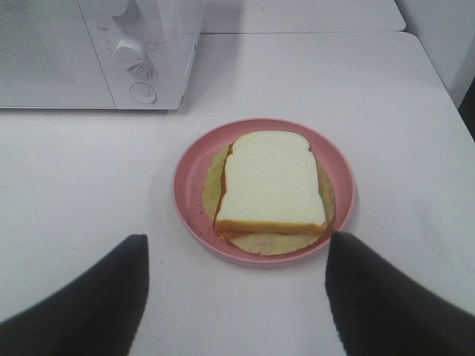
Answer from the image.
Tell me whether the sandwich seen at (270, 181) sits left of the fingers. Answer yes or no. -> no
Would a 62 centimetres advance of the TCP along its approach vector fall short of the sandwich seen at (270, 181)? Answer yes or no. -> no
